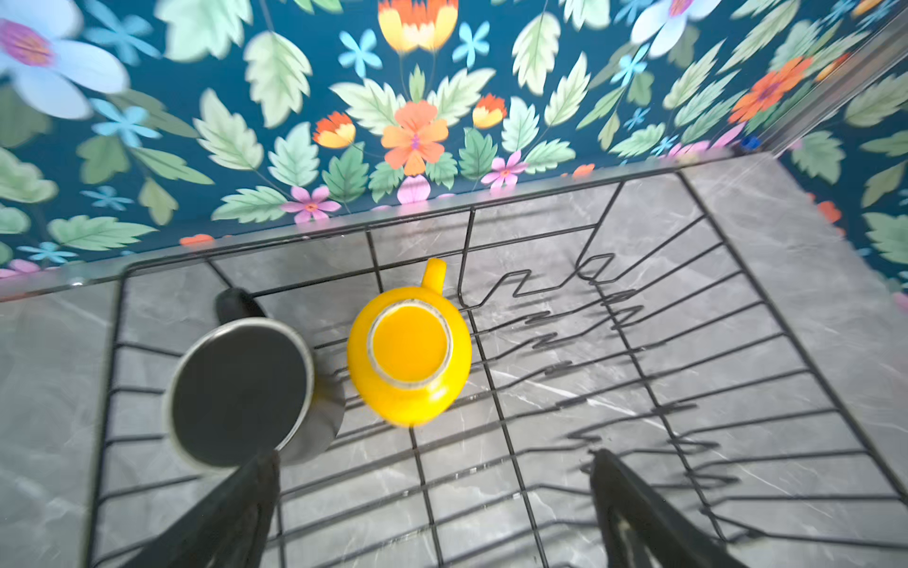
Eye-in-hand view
**Someone directly behind the camera, looking where it looks, wants to face the rack near (638, 351). Should they turn left or right?**
right

**To put the rack near (638, 351) dead centre, is aiming the camera a bit more to the left the correct fix?**
no

